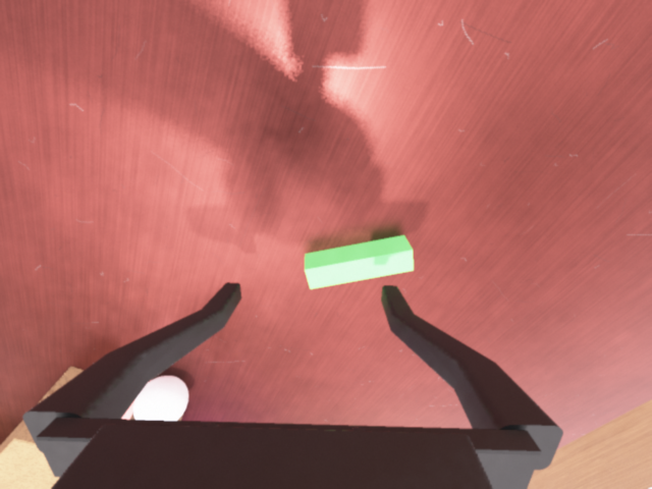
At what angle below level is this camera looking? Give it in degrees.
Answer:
57 deg
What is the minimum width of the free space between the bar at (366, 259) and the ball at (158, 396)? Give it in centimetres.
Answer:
15.5 centimeters
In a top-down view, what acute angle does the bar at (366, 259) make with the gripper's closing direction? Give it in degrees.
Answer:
11 deg
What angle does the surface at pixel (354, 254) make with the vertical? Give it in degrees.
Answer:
0 deg
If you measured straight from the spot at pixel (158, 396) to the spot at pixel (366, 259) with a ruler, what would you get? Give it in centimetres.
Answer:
20.0 centimeters
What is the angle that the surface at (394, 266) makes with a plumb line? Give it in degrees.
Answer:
90 deg
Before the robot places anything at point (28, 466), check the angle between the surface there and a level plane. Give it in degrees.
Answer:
0 deg
